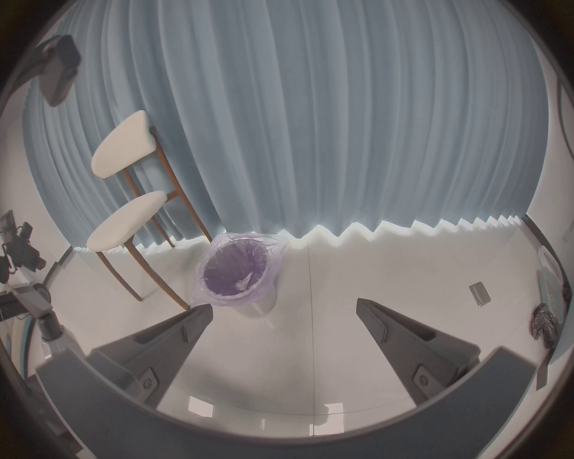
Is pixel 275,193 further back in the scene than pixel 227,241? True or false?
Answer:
True.
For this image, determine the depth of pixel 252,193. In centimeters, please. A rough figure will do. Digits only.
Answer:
63
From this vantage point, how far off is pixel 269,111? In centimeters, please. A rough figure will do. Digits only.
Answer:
46
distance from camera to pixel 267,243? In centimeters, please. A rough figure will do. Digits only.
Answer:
50
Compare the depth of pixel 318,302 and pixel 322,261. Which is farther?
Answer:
pixel 322,261
